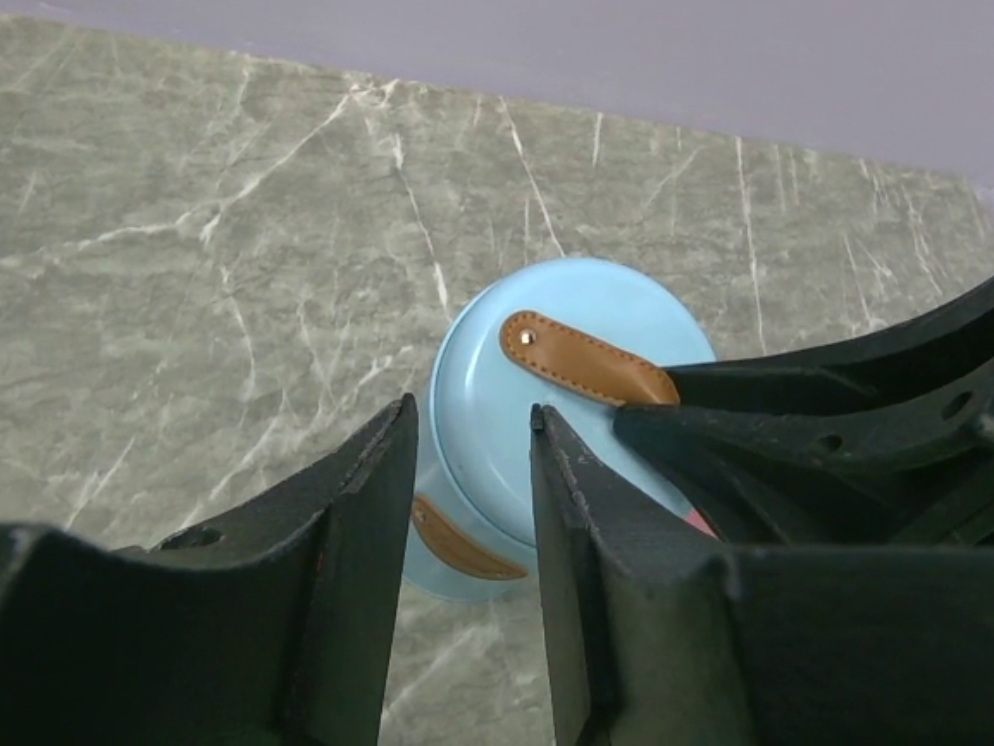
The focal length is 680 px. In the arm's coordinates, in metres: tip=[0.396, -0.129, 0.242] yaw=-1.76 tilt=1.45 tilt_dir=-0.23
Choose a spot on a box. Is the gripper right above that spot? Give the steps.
Box: pixel (622, 307)
Spot straight below the gripper: (324, 601)
Gap right in the image ≈ 0.069 m
Gap up in the image ≈ 0.075 m
Image right, in the arm's axes = (cos(yaw), sin(yaw)) = (cos(-1.76), sin(-1.76)) = (-0.188, -0.982)
Image up, in the arm's axes = (-sin(yaw), cos(yaw)) = (0.982, -0.188)
Move = gap right · image right + gap up · image up = 0.069 · (-0.188, -0.982) + 0.075 · (0.982, -0.188) = (0.061, -0.082) m
Target = tip + move = (0.396, -0.129) + (0.061, -0.082) = (0.457, -0.211) m
Length of the move = √(0.061² + (-0.082)²) = 0.102 m
Lined up (within 0.02 m)? 0.102 ≥ 0.02, so no
